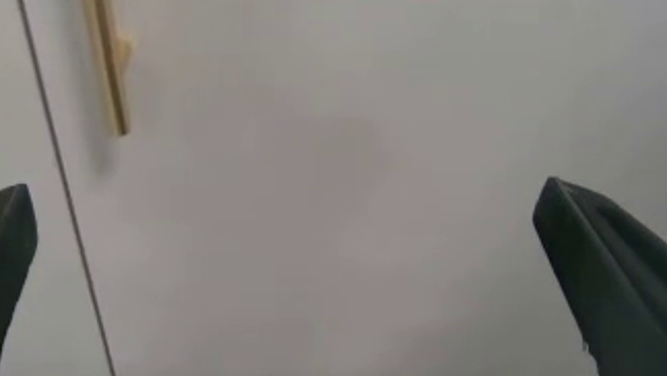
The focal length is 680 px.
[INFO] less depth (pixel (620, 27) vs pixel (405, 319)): Pixel (620, 27).
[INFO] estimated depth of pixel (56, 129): 31.2 cm.
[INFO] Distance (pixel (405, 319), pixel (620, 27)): 20.4 cm.
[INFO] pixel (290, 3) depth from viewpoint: 28.2 cm.
